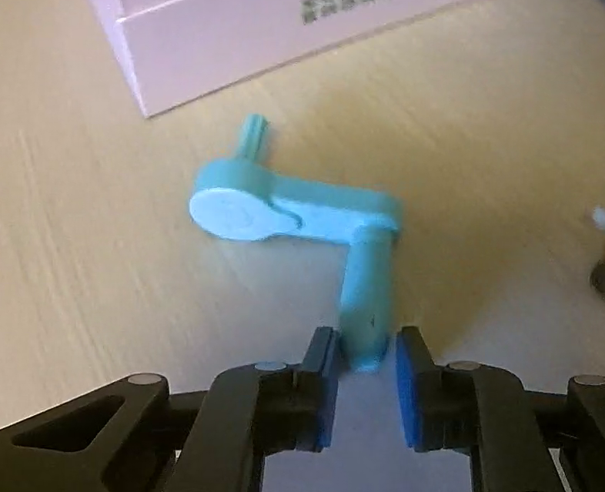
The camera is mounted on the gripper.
camera to the pink box at column 285, row 1 distance pls Answer: approximately 0.220 m
Compared with pixel column 30, row 408, is pixel column 496, row 182 farther from the camera? (Y/N) Answer: Y
Measure pixel column 399, row 253 to pixel column 192, row 376, straight line. Answer: approximately 0.079 m
